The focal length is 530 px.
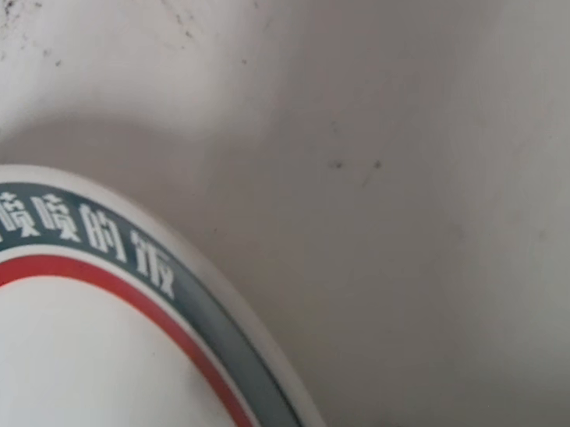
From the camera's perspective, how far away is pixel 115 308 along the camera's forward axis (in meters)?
0.12

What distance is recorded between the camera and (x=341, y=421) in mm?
107

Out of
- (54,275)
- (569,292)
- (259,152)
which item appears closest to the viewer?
(569,292)

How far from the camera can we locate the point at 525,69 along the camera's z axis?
0.276 ft

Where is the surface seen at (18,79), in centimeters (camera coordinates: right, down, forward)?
(-7.4, -3.5, 14.2)

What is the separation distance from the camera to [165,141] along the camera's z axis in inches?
4.72

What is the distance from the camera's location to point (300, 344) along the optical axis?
10.9 centimetres

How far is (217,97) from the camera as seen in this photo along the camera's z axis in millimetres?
112

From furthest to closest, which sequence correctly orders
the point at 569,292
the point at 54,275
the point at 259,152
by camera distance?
the point at 54,275 → the point at 259,152 → the point at 569,292

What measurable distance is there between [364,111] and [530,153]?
0.095 ft

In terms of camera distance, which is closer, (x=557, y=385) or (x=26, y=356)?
(x=557, y=385)

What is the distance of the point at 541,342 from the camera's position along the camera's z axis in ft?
0.29

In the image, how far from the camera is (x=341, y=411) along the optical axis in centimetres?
10.7

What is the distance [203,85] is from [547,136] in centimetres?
6.8

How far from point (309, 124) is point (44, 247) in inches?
2.90

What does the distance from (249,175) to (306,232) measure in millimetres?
17

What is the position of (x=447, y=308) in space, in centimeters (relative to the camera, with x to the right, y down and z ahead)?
(2.9, 1.5, 9.5)

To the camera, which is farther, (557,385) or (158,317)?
(158,317)

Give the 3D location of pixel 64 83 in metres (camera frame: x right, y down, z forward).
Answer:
(-0.058, -0.032, 0.134)

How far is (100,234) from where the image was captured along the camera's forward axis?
120 mm

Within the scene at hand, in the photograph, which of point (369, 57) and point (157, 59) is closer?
point (369, 57)

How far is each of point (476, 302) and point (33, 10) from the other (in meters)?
0.13
